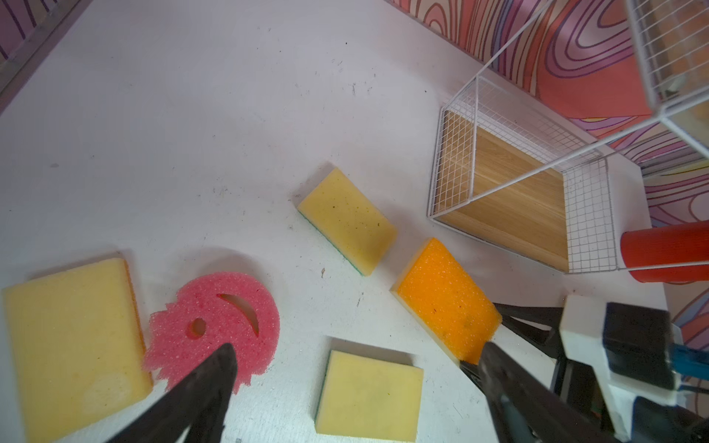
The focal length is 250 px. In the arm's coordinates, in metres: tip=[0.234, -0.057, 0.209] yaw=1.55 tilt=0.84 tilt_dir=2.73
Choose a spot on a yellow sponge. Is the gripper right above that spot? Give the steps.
Yellow sponge: at (338, 209)
Going straight down, the gripper lands at: (285, 319)
Error right in the picture ≈ 0.050 m
Error up in the picture ≈ 0.116 m
Picture right, in the arm's axes = (cos(yaw), sin(yaw)) = (cos(1.55), sin(1.55)) = (0.021, 1.000)
Picture up, in the arm's axes = (-sin(yaw), cos(yaw)) = (-1.000, 0.021)
Move = error right × picture right + error up × picture up = 0.050 × (0.021, 1.000) + 0.116 × (-1.000, 0.021) = (-0.115, 0.052) m
New position = tip + move = (0.234, -0.057) + (-0.115, 0.052) = (0.119, -0.005) m
Distance to move = √((-0.115)² + 0.052²) = 0.126 m
Lined up (within 0.02 m)? 0.126 ≥ 0.02, so no
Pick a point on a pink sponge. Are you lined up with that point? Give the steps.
Pink sponge: at (210, 319)
Going straight down, the gripper lands at: (285, 319)
Error right in the picture ≈ -0.069 m
Error up in the picture ≈ 0.006 m
Picture right, in the arm's axes = (cos(yaw), sin(yaw)) = (cos(1.55), sin(1.55)) = (0.021, 1.000)
Picture up, in the arm's axes = (-sin(yaw), cos(yaw)) = (-1.000, 0.021)
Move = error right × picture right + error up × picture up = -0.069 × (0.021, 1.000) + 0.006 × (-1.000, 0.021) = (-0.007, -0.069) m
New position = tip + move = (0.234, -0.057) + (-0.007, -0.069) = (0.227, -0.126) m
Distance to move = √((-0.007)² + (-0.069)²) = 0.069 m
Lined up (within 0.02 m)? 0.069 ≥ 0.02, so no
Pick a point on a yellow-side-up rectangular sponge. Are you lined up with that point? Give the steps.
Yellow-side-up rectangular sponge: at (370, 400)
Going straight down, the gripper lands at: (285, 319)
Error right in the picture ≈ 0.090 m
Error up in the picture ≈ -0.076 m
Picture right, in the arm's axes = (cos(yaw), sin(yaw)) = (cos(1.55), sin(1.55)) = (0.021, 1.000)
Picture up, in the arm's axes = (-sin(yaw), cos(yaw)) = (-1.000, 0.021)
Move = error right × picture right + error up × picture up = 0.090 × (0.021, 1.000) + (-0.076) × (-1.000, 0.021) = (0.078, 0.088) m
New position = tip + move = (0.234, -0.057) + (0.078, 0.088) = (0.312, 0.031) m
Distance to move = √(0.078² + 0.088²) = 0.118 m
Lined up (within 0.02 m)? 0.118 ≥ 0.02, so no
